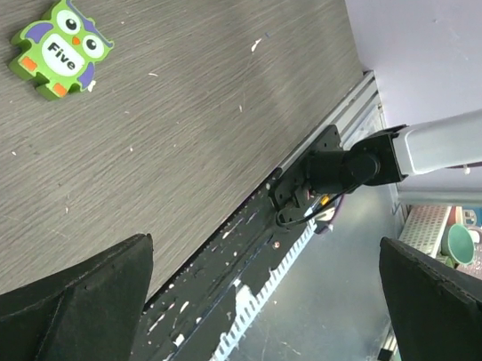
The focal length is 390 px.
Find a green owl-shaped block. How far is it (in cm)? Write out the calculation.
Location: (62, 43)
Edges: (32, 80), (92, 21)
Size in the image = sqrt((92 - 32)^2 + (80 - 21)^2) = 84 px
True size ≈ 6.6 cm
Distance = focal length * true size / size in the image = 390 * 6.6 / 84 = 30.6 cm
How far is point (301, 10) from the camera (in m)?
0.567
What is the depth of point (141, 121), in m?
0.359
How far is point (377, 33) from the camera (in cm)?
71.2
